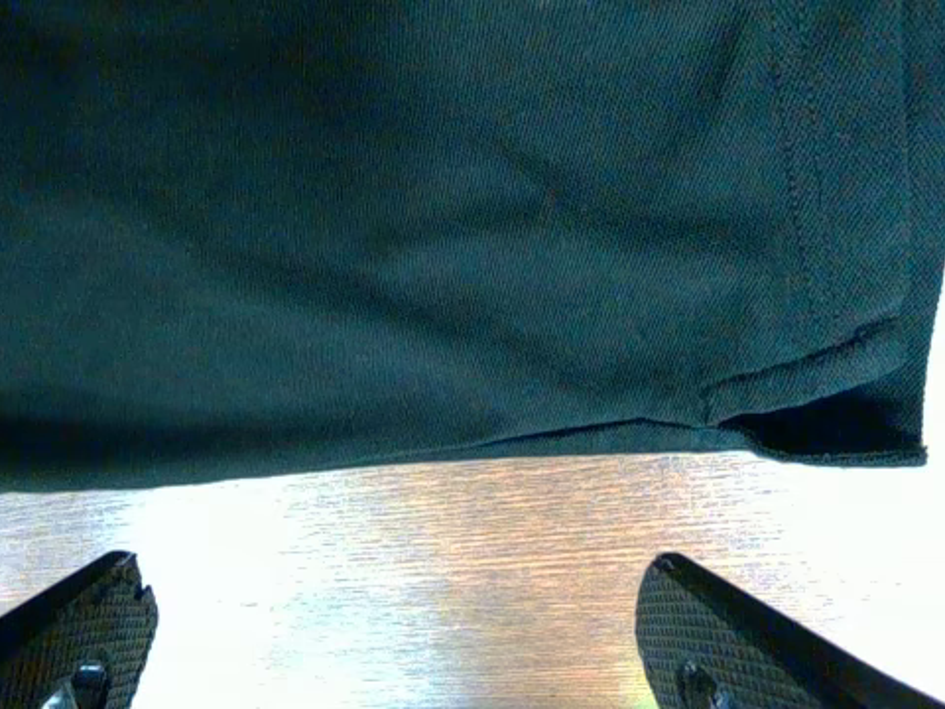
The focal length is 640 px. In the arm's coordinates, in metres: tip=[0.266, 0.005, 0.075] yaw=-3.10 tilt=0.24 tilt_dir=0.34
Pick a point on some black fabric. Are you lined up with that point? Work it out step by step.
Black fabric: pixel (207, 239)
Where the gripper would land: (467, 336)
Offset right in the picture ≈ -0.072 m
Offset up in the picture ≈ 0.021 m
Picture right, in the arm's axes = (cos(yaw), sin(yaw)) = (cos(-3.10), sin(-3.10)) = (-0.999, -0.042)
Picture up, in the arm's axes = (-sin(yaw), cos(yaw)) = (0.042, -0.999)
Move = offset right * picture right + offset up * picture up = -0.072 * (-0.999, -0.042) + 0.021 * (0.042, -0.999) = (0.073, -0.018) m
New position = tip + move = (0.266, 0.005) + (0.073, -0.018) = (0.339, -0.013) m
Length of the move = sqrt(0.073^2 + (-0.018)^2) = 0.075 m
Lined up (within 0.02 m)? 0.075 >= 0.02, so no
